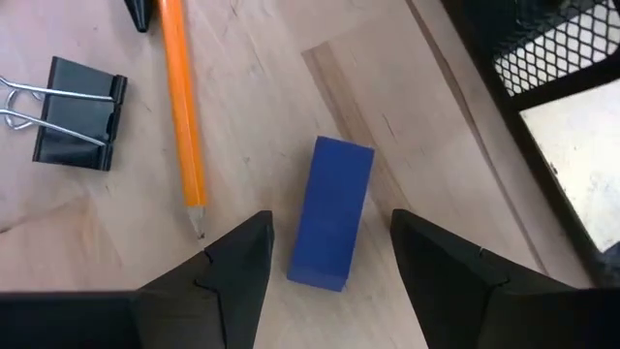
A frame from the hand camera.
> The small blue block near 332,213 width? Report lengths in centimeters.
approx. 1.9 cm
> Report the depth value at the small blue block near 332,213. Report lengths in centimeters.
approx. 10.0 cm
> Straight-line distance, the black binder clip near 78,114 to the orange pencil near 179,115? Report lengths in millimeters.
approx. 30 mm
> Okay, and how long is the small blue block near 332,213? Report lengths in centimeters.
approx. 4.7 cm
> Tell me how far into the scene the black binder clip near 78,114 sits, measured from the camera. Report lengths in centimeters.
approx. 9.8 cm
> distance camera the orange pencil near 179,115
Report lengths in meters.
approx. 0.102 m
